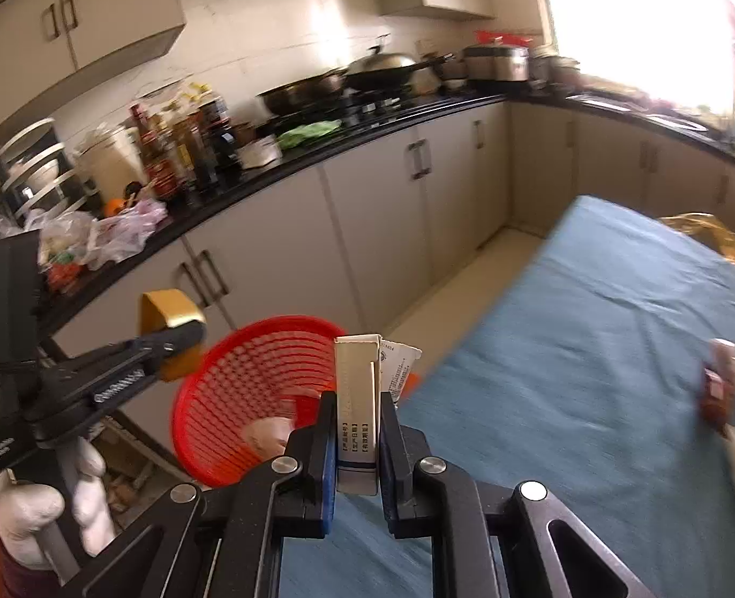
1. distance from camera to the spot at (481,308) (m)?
Roughly 1.314 m.
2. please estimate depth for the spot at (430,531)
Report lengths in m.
Roughly 0.060 m.
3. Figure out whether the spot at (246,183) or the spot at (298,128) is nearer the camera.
The spot at (246,183).
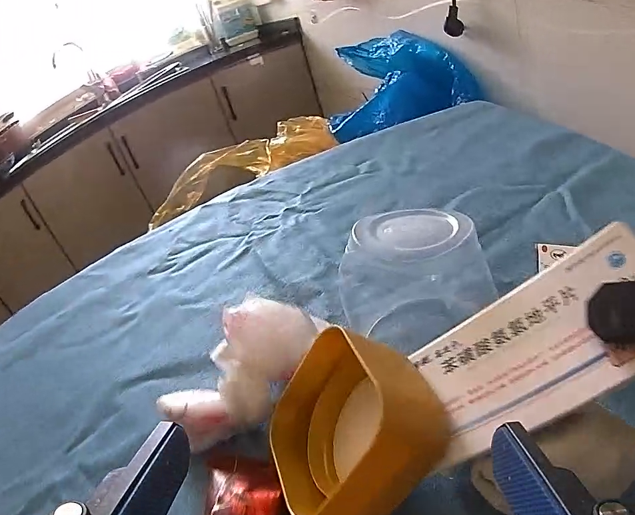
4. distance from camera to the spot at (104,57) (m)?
Roughly 1.528 m.
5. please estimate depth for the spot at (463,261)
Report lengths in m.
Roughly 0.161 m.
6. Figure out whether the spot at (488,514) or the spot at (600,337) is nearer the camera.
The spot at (600,337).
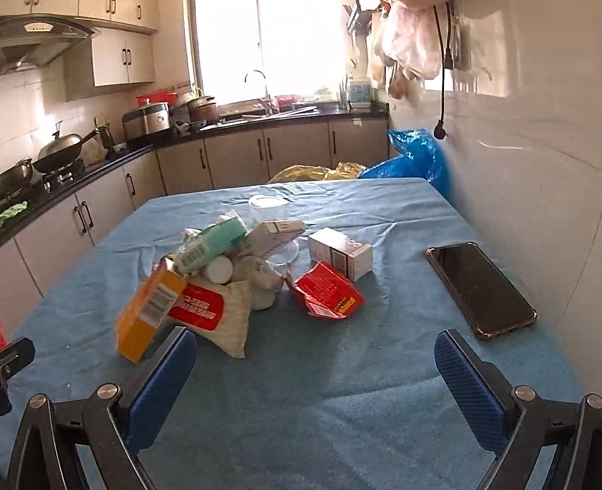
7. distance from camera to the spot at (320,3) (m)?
Roughly 1.590 m.
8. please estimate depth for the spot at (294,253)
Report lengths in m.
Roughly 0.397 m.
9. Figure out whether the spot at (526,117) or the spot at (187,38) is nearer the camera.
The spot at (526,117).
